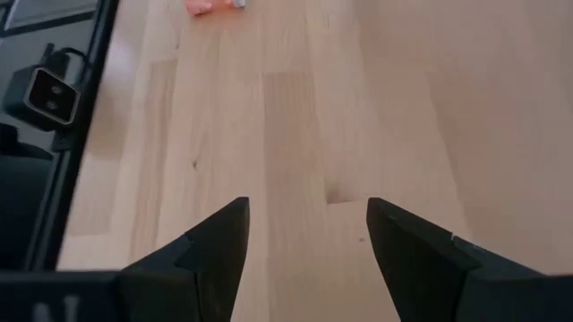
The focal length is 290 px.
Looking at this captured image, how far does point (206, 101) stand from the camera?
280mm

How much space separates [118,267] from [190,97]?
0.538 feet

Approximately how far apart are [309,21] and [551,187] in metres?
0.24

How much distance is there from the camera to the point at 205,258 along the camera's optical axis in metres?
0.06

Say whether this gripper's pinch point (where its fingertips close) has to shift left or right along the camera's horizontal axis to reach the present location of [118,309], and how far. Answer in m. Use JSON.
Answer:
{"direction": "left", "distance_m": 0.031}

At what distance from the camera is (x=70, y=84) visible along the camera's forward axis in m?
0.31

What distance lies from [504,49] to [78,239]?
0.40 meters

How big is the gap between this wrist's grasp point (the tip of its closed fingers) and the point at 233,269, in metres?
0.04

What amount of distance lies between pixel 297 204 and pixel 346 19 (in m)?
0.19

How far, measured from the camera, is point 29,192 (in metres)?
0.28

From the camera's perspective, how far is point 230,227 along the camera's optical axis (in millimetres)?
78

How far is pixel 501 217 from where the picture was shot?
0.19 metres

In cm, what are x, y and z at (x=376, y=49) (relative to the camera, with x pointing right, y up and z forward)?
(8.4, 10.1, 26.4)

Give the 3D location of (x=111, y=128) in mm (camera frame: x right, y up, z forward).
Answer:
(-176, 32, 292)

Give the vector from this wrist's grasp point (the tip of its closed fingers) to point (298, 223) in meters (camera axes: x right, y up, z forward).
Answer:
(0.000, -0.029, 0.111)

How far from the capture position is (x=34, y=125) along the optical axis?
271 mm

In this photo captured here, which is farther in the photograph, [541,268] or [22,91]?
[22,91]

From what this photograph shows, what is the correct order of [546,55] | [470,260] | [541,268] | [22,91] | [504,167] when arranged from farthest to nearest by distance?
1. [22,91]
2. [546,55]
3. [504,167]
4. [541,268]
5. [470,260]

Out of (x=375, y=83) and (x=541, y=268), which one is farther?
(x=375, y=83)

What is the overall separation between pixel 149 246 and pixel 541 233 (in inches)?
11.15

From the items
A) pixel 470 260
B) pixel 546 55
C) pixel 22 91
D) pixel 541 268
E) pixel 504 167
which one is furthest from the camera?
pixel 22 91

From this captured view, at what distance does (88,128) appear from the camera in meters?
0.30

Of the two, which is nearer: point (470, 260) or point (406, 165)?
point (470, 260)

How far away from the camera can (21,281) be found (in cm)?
3.3

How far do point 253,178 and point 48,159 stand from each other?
0.708ft

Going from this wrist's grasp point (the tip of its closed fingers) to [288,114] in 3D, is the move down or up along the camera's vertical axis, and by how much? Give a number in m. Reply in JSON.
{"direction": "up", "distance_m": 0.058}

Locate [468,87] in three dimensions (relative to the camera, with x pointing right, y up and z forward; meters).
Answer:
(0.149, 0.059, 0.234)
